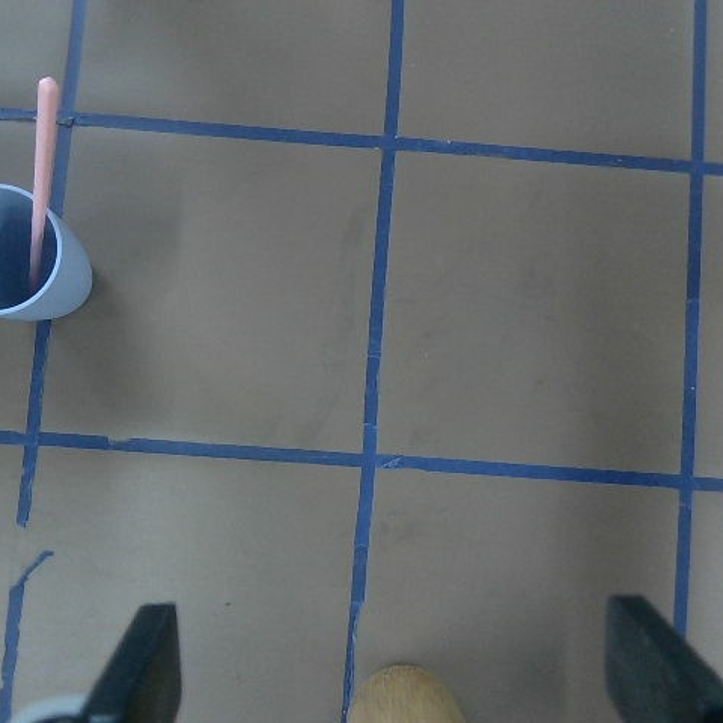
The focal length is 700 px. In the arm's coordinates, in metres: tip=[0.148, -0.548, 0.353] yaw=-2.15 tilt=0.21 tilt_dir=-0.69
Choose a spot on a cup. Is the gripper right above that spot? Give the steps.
Cup: at (8, 255)
Spot straight below the gripper: (344, 495)
Offset right in the image ~ -0.234 m
Offset up in the image ~ 0.173 m
Image right, in the arm's axes = (cos(yaw), sin(yaw)) = (cos(-2.15), sin(-2.15)) = (-0.547, -0.837)
Image up, in the arm's axes = (-sin(yaw), cos(yaw)) = (0.837, -0.547)
Move = offset right * image right + offset up * image up = -0.234 * (-0.547, -0.837) + 0.173 * (0.837, -0.547) = (0.273, 0.101) m
Goal = tip + move = (0.148, -0.548) + (0.273, 0.101) = (0.421, -0.447) m
Length of the move = sqrt(0.273**2 + 0.101**2) = 0.291 m
Lined up (within 0.02 m)? 0.291 >= 0.02, so no
